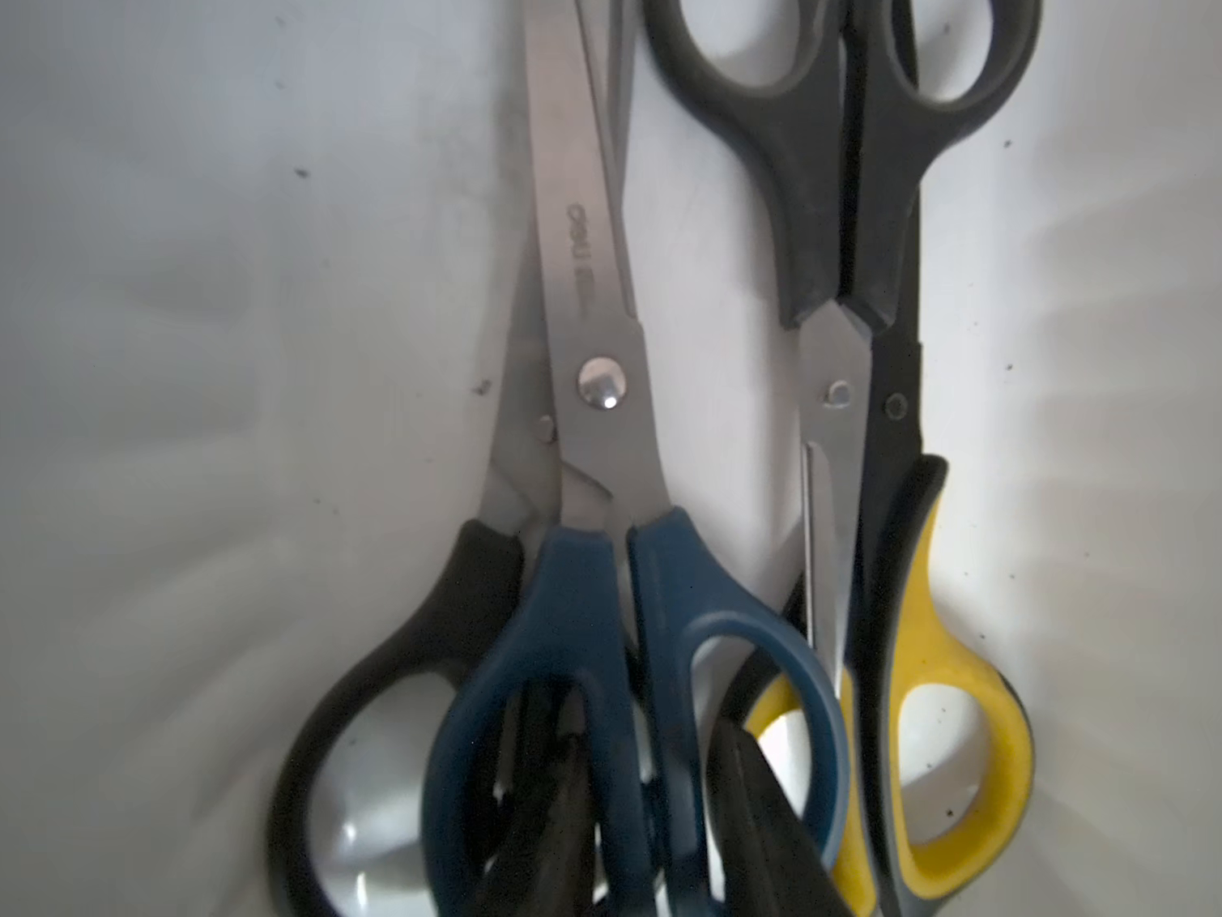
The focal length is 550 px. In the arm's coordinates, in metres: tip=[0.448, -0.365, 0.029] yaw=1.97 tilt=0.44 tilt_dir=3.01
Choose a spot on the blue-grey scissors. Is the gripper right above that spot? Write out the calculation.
Blue-grey scissors: at (564, 638)
Where the gripper would land: (661, 752)
Offset right in the image ≈ -0.017 m
Offset up in the image ≈ 0.024 m
Image right, in the arm's axes = (cos(yaw), sin(yaw)) = (cos(1.97), sin(1.97)) = (-0.389, 0.921)
Image up, in the arm's axes = (-sin(yaw), cos(yaw)) = (-0.921, -0.389)
Move = offset right * image right + offset up * image up = -0.017 * (-0.389, 0.921) + 0.024 * (-0.921, -0.389) = (-0.015, -0.025) m
Goal = tip + move = (0.448, -0.365) + (-0.015, -0.025) = (0.433, -0.390) m
Length of the move = sqrt((-0.015)^2 + (-0.025)^2) = 0.029 m
Lined up (within 0.02 m)? 0.029 >= 0.02, so no
